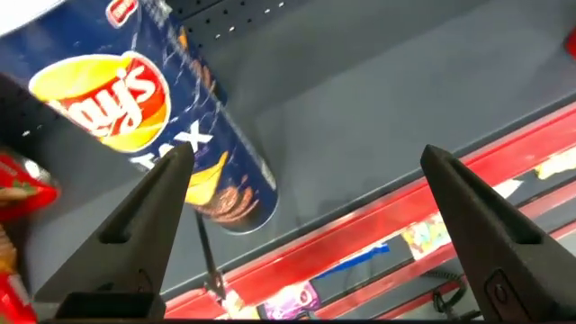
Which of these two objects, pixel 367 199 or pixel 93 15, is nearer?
pixel 93 15

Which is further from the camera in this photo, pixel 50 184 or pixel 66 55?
pixel 50 184

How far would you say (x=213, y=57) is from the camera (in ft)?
1.265

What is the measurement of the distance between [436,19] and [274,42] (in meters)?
0.186

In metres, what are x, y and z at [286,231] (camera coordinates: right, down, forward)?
(-0.001, 0.053, 0.241)

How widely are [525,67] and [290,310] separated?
0.518 meters

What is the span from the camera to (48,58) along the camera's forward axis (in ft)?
0.318

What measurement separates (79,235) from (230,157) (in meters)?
0.227

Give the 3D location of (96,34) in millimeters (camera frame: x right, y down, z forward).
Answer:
(-64, -44, 99)

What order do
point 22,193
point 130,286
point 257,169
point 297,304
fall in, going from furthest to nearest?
point 297,304, point 22,193, point 257,169, point 130,286

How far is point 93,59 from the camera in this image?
0.102 meters

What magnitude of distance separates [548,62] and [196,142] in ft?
1.003

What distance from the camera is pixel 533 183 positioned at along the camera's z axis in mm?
595

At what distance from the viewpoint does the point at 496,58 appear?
276mm

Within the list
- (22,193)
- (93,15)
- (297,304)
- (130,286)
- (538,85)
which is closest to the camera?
(130,286)

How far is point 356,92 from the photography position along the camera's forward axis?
0.297m

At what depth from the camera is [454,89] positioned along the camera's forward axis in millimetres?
270

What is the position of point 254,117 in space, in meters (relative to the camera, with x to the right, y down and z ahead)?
(-0.036, -0.051, 0.314)

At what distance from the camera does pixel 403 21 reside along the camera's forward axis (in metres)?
0.332

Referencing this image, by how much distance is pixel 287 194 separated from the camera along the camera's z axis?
0.844ft

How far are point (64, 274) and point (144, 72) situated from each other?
3.06 inches

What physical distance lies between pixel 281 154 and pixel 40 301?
0.745 feet

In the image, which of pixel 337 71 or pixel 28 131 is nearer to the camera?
pixel 337 71
